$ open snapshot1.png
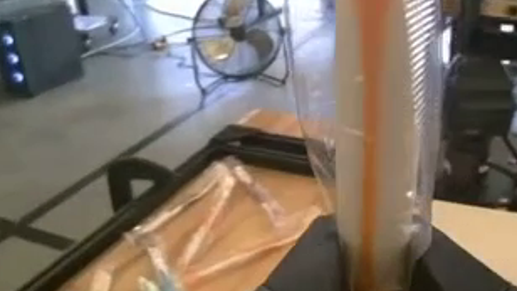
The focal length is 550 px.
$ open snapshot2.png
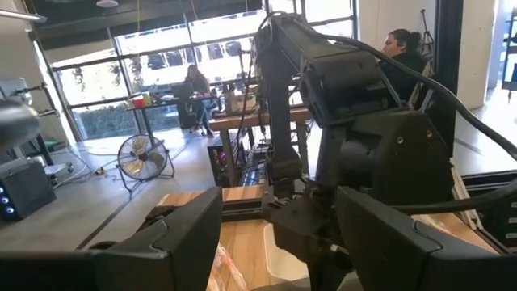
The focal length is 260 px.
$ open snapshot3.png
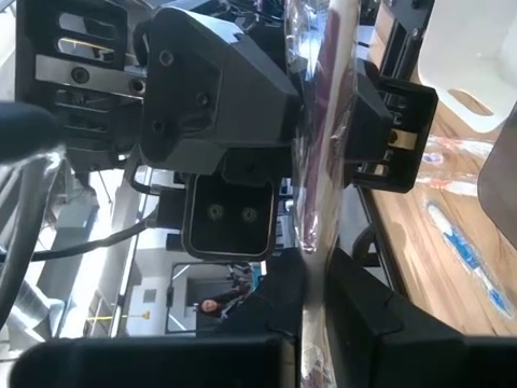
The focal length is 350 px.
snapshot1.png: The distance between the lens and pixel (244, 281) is 2 ft.
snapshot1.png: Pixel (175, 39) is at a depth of 15 ft.
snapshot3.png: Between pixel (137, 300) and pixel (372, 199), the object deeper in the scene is pixel (137, 300).
